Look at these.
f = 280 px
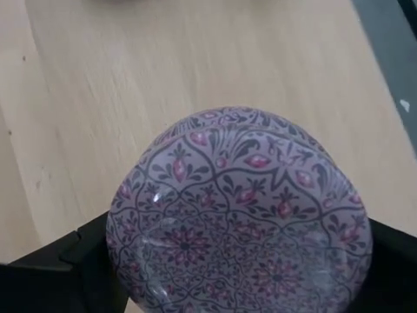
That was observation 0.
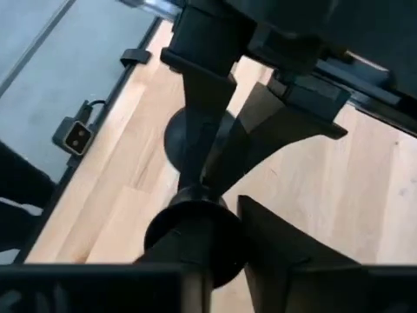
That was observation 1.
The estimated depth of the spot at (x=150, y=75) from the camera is 49.3 centimetres.
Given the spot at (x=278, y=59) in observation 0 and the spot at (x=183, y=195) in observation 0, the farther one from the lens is the spot at (x=278, y=59) in observation 0.
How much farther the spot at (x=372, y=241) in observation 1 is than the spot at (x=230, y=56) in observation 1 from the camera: 21.6 centimetres.
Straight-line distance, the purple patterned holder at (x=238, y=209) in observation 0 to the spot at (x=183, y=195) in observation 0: 1.3 centimetres.
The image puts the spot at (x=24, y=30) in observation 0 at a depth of 30.2 centimetres.
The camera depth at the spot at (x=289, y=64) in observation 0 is 16.6 centimetres.
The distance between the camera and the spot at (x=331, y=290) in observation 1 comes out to 4.4 centimetres.
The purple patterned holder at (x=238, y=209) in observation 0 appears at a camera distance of 6.3 centimetres.
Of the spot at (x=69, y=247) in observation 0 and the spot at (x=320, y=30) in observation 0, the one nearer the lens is the spot at (x=69, y=247) in observation 0.
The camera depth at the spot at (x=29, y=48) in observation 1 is 186.3 centimetres.
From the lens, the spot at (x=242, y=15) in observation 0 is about 16.8 centimetres away.
